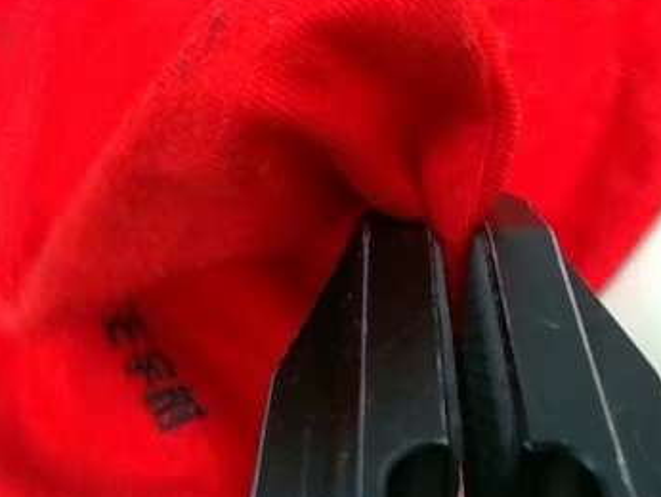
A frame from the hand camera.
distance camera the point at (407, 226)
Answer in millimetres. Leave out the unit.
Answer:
73
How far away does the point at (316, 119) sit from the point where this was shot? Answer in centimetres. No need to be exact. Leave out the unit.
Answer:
7
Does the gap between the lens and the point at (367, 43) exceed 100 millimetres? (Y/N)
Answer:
N
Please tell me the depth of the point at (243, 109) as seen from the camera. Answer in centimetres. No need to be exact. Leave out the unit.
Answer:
7
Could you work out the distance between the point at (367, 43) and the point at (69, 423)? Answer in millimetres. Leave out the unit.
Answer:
65
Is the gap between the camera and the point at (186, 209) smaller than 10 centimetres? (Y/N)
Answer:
Y
